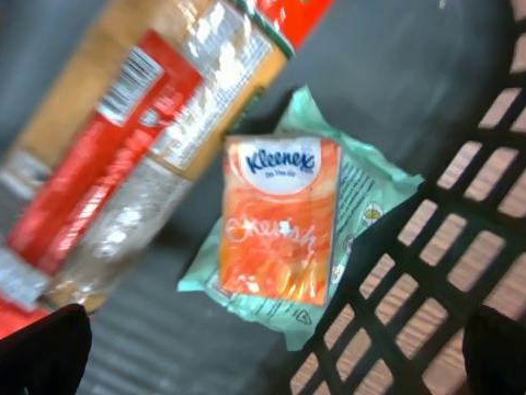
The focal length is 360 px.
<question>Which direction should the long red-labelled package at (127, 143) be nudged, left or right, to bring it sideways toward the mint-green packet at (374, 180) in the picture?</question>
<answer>right</answer>
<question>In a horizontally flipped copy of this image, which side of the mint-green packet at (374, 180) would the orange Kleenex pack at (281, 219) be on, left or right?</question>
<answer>right</answer>
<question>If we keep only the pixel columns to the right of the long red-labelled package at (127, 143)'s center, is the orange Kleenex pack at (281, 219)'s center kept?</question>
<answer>yes</answer>
